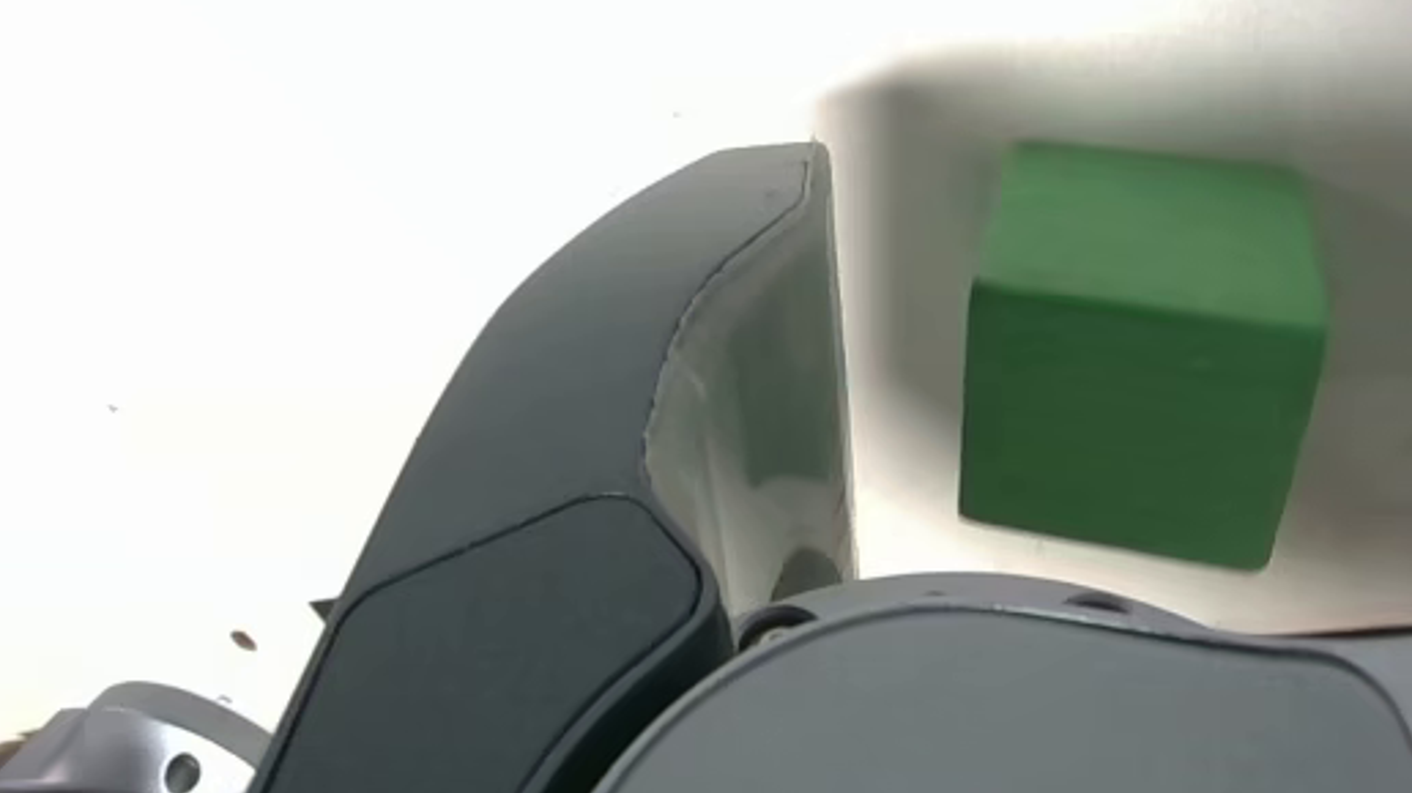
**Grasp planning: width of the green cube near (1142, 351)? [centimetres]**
Probably around 3.9 cm.

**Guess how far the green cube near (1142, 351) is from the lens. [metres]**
0.124 m.

